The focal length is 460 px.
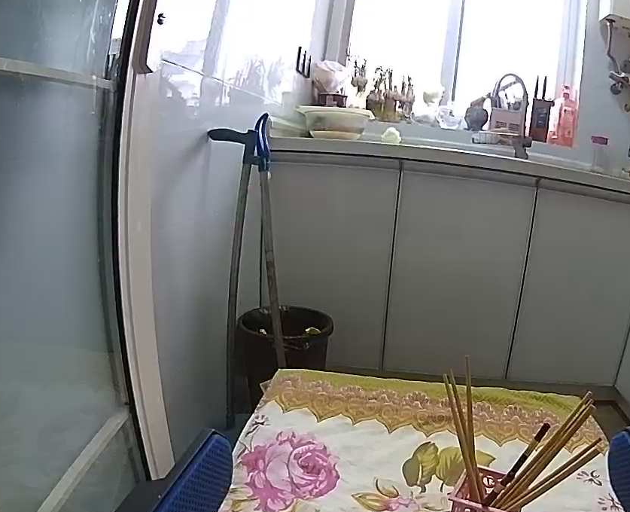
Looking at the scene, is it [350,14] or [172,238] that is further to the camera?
[350,14]

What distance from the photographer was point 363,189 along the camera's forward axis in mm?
1322

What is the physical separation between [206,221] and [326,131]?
0.653 meters

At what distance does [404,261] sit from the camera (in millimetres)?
1338

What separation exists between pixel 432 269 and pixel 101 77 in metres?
1.096

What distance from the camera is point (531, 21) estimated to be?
1714 millimetres

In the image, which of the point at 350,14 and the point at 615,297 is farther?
the point at 350,14

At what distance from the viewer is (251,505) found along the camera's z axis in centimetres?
52.9

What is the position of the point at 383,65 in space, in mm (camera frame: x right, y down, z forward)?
(260, -831, 1887)

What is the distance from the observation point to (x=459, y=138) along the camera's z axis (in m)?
1.762

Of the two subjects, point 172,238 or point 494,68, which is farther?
point 494,68

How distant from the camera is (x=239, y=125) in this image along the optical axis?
1.130m

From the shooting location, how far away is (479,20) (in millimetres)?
1776

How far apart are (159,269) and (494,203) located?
924 mm

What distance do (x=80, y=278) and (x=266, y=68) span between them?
3.304 ft

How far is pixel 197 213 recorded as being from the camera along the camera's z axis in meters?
0.954

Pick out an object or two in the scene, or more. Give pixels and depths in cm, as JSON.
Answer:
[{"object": "dark bin", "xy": [294, 338], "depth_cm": 113.0}, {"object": "cabinets", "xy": [469, 271], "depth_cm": 130.7}]

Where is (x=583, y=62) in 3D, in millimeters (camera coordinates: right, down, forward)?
(1053, -844, 1576)
